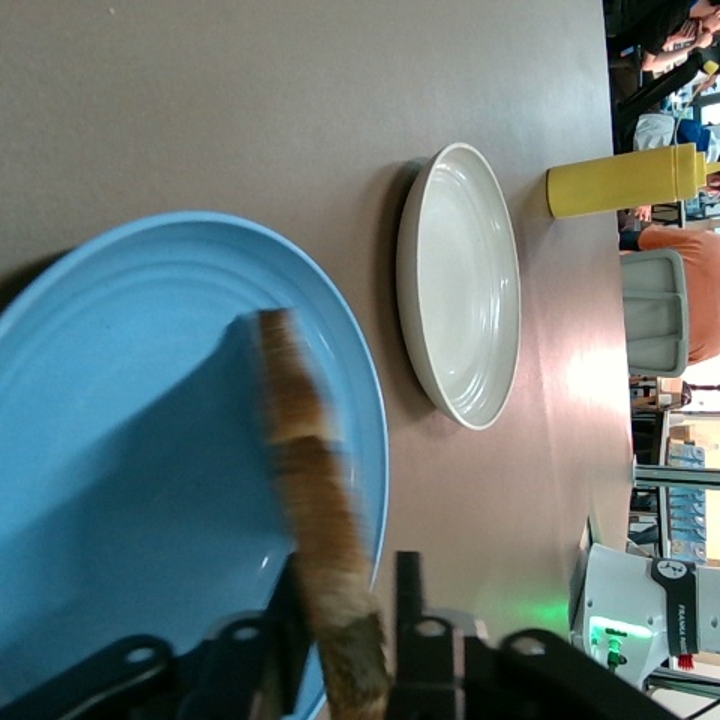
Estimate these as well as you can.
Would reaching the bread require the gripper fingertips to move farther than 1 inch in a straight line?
Yes.

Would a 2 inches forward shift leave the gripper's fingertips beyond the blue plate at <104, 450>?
Yes.

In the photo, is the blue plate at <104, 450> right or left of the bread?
left

